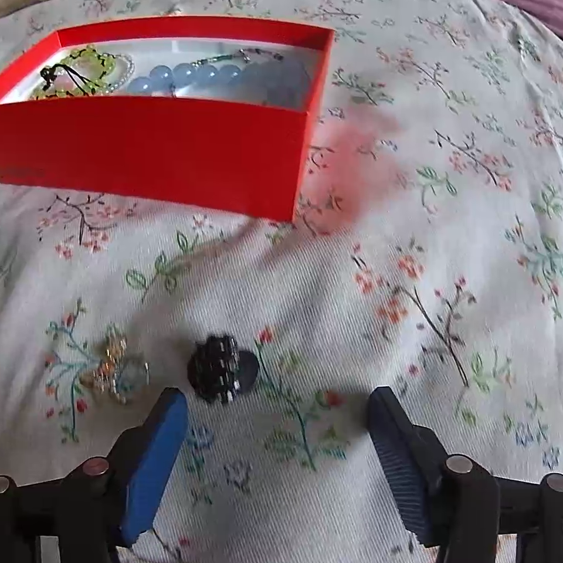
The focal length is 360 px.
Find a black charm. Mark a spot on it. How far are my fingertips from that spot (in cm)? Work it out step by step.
Where the fingertips would meet: pixel (283, 402), depth ≈ 12.9 cm
Black charm: pixel (220, 370), depth ≈ 11.1 cm
Ahead = object depth − fingertip depth = 11.1 − 12.9 = -1.8 cm
Right of the fingertips ≈ -2.0 cm
Down from the fingertips ≈ -1.5 cm
Distance = √(ahead² + right² + down²) = √((-1.8)² + (-2.0)² + (-1.5)²) = 3.1 cm
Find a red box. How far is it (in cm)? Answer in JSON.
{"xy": [214, 153], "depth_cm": 12.5}
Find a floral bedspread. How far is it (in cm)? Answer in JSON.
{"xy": [507, 243], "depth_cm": 15.0}
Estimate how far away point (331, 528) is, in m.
0.10
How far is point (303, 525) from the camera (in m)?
0.10
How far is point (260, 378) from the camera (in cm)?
12.3
